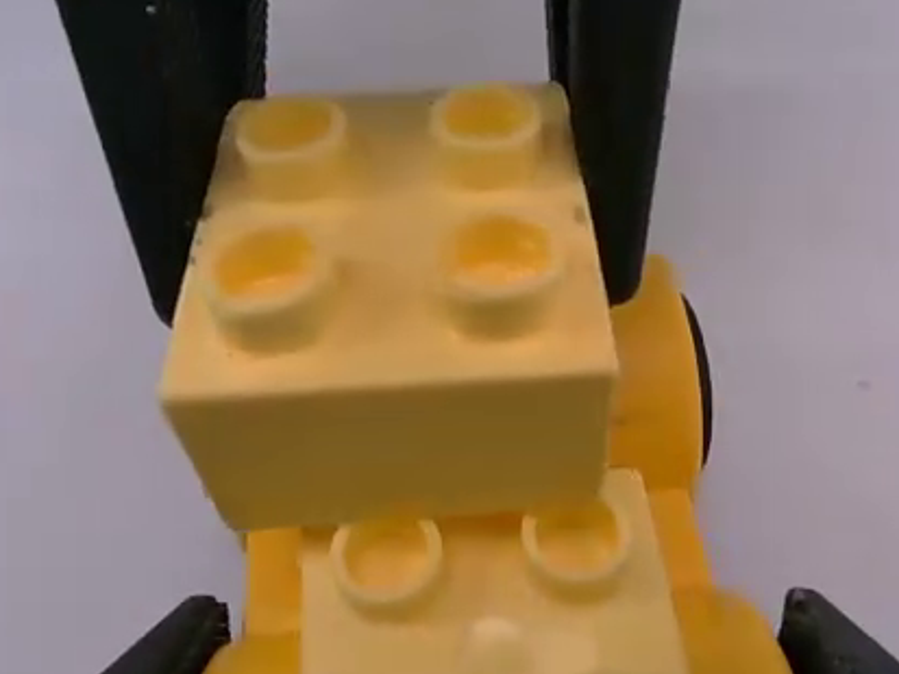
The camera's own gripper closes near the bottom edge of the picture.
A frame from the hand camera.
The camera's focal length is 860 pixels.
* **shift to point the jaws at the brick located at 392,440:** 9 mm left, 36 mm up.
